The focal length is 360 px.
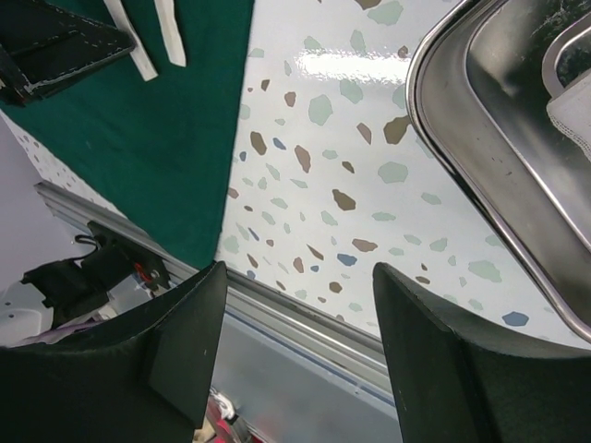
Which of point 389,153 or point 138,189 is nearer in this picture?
point 389,153

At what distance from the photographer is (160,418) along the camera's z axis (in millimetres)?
81

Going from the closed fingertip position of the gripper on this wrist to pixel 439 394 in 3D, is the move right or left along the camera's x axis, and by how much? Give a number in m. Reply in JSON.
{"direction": "right", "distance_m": 0.031}

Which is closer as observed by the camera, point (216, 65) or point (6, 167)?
point (216, 65)

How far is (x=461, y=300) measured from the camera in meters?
0.244

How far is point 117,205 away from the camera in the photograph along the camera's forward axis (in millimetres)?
497

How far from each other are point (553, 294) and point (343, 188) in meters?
0.135

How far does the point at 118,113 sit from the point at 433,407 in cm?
38.1

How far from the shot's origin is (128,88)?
322mm

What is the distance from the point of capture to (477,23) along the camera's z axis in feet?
0.481

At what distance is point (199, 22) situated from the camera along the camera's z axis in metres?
0.231

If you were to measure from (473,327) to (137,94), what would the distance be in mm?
333

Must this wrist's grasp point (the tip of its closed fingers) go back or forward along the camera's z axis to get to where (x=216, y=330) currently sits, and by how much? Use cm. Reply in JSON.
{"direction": "back", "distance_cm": 2.0}

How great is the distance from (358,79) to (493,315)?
6.73 inches

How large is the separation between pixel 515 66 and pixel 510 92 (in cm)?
1.1

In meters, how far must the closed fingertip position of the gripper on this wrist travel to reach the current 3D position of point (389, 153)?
0.101

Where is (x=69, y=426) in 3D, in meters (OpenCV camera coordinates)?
(-0.036, 0.031, 0.055)

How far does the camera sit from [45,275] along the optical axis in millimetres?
495

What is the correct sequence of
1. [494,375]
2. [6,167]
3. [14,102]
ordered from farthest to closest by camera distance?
[6,167], [14,102], [494,375]

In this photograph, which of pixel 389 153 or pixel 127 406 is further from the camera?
pixel 389 153

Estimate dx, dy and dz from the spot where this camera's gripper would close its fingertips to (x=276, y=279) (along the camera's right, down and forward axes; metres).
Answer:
(-0.026, 0.035, 0.223)

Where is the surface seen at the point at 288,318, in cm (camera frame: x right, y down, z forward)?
(-1.6, 10.3, 40.8)

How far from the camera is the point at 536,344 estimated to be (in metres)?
0.068

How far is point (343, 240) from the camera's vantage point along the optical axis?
27.8cm

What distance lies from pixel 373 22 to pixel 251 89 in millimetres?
97

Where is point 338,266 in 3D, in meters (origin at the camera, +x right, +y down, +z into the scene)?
(0.029, 0.032, 0.301)

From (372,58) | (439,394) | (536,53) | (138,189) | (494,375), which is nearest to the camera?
(494,375)
